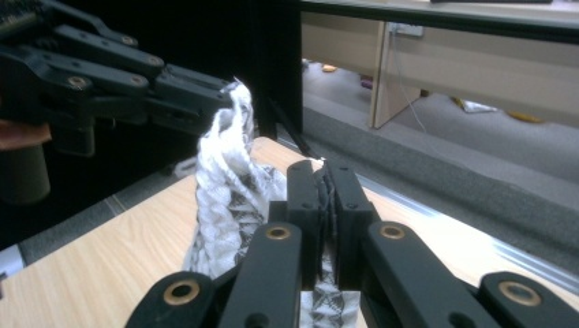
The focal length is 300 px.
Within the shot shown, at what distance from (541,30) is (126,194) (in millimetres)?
1540

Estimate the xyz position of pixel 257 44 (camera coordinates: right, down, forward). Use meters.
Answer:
(-0.148, -0.560, 1.389)

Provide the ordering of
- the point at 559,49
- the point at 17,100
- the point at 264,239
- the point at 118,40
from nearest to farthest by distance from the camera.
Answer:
the point at 264,239 < the point at 17,100 < the point at 118,40 < the point at 559,49

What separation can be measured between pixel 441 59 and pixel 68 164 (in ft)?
5.339

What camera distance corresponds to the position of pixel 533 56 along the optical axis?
1.163 m

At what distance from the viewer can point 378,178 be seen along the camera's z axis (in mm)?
1509

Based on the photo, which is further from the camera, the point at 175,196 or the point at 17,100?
the point at 175,196

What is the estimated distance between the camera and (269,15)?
1306mm

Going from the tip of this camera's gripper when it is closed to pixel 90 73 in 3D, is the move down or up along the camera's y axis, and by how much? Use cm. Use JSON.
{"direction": "up", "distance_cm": 4.5}

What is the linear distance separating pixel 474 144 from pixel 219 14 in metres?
1.496

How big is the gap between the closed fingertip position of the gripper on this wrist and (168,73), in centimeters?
9.2

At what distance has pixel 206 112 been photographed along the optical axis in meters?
0.144

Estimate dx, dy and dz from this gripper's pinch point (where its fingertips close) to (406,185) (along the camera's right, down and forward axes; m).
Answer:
(0.566, 0.098, 1.339)

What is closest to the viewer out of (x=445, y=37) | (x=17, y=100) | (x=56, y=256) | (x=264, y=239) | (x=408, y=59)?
(x=264, y=239)

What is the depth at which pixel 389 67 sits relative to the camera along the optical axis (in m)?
1.612

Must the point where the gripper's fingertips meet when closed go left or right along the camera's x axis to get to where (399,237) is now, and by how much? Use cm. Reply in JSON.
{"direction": "right", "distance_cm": 1.8}

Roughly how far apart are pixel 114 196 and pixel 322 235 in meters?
1.428

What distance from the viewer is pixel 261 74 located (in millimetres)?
1489

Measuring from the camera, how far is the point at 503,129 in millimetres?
1755

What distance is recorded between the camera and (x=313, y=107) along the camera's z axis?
2.139 m

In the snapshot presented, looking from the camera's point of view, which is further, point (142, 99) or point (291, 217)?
point (142, 99)

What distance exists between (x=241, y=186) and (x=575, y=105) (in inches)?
61.45

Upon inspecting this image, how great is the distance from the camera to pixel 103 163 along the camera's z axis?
112.3 centimetres

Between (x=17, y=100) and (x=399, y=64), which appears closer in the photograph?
(x=17, y=100)

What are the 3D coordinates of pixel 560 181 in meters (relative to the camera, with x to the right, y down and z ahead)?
(1.283, 0.081, 1.393)

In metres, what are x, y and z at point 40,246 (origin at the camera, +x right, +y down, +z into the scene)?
(-0.939, 0.313, 1.112)

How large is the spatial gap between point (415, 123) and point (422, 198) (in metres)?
0.663
